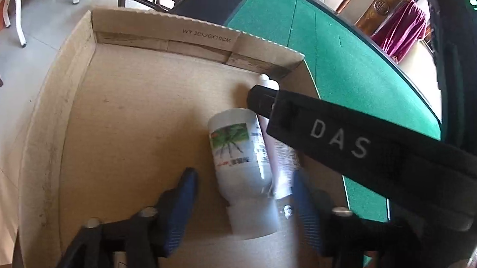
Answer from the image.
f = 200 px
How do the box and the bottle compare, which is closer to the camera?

the bottle

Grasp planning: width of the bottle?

3.3 centimeters

